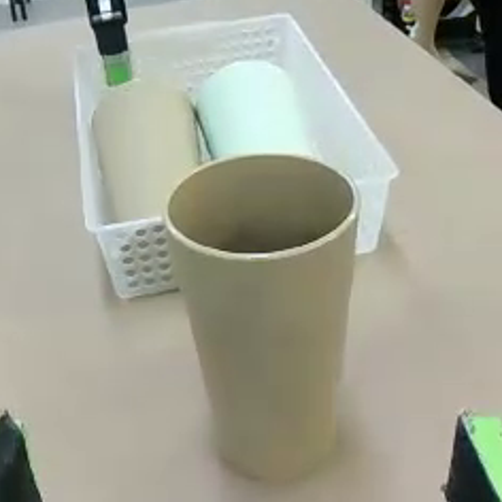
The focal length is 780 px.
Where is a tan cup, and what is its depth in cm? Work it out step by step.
Pixel: (260, 226)
Opposite edges: (187, 312), (344, 323)
Size in the image = √((344 - 187)² + (323 - 312)²) = 157 px
Physical size ≈ 7.1 cm
Depth = focal length · physical size / size in the image = 780 · 7.1 / 157 = 35.3 cm
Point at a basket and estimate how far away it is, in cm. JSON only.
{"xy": [183, 56], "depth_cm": 71.8}
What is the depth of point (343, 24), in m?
0.972
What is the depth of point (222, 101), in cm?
58.7
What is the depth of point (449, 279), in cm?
52.7
